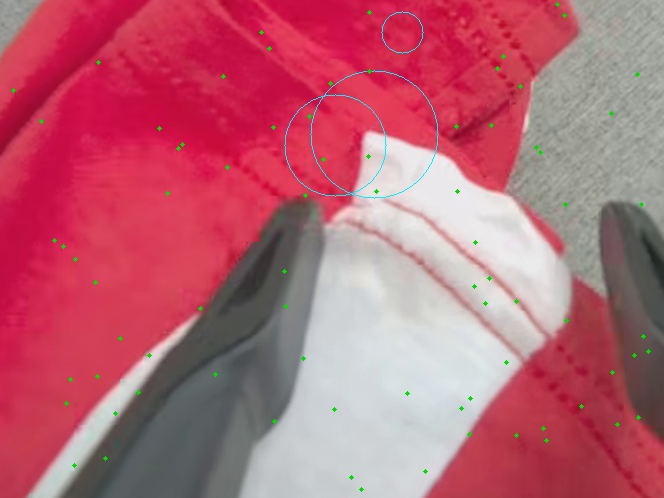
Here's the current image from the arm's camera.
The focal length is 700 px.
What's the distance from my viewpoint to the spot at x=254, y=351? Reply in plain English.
0.081 m.
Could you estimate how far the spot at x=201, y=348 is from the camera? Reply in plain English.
Depth: 0.081 m.
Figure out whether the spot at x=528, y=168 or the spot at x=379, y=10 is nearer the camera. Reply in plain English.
the spot at x=379, y=10
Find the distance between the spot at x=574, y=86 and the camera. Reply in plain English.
It's roughly 0.156 m from the lens.
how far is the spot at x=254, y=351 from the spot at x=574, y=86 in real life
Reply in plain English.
About 0.111 m, straight-line.
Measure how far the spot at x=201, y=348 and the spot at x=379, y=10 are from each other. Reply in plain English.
About 0.067 m apart.
